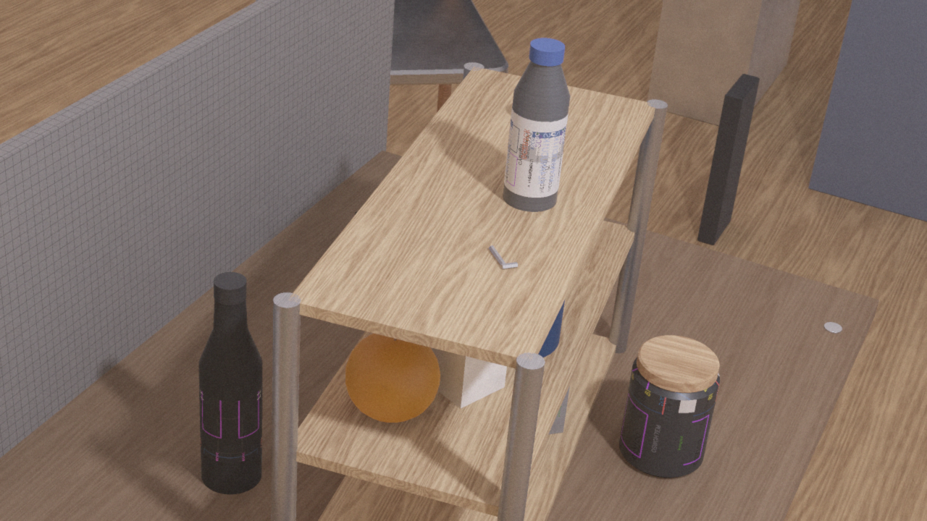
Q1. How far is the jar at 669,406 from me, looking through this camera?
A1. About 1.44 m.

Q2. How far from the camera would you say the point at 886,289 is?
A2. Approximately 3.00 m.

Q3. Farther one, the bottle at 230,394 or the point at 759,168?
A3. It's the point at 759,168.

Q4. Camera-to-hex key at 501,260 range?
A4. Approximately 1.22 m.

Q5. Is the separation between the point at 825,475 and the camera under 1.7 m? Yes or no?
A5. No.

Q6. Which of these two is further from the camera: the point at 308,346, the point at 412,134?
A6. The point at 412,134 is the more distant one.

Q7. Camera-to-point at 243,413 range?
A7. Maybe 1.37 m.

